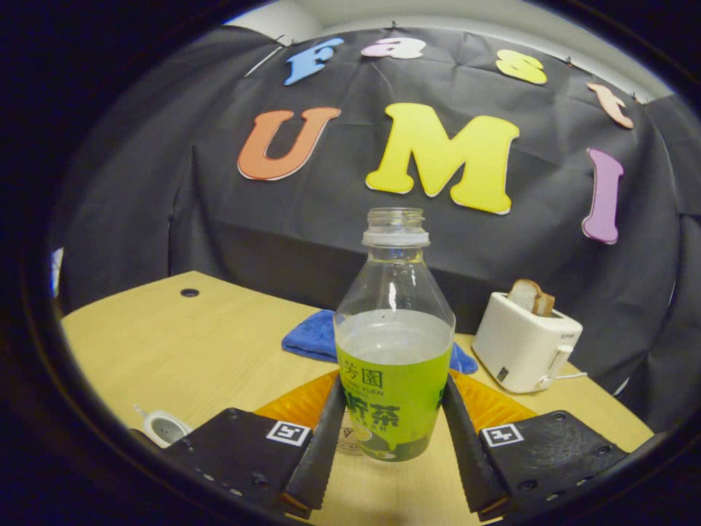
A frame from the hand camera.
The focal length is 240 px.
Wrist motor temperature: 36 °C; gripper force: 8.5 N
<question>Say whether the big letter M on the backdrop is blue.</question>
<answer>No, it isn't.</answer>
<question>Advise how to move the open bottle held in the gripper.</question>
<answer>Keep it upright to avoid spilling.</answer>
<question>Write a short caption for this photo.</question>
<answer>Gripper at work before a letter-decorated backdrop</answer>
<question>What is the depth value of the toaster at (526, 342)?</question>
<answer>283mm</answer>
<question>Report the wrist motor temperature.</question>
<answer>36 °C</answer>
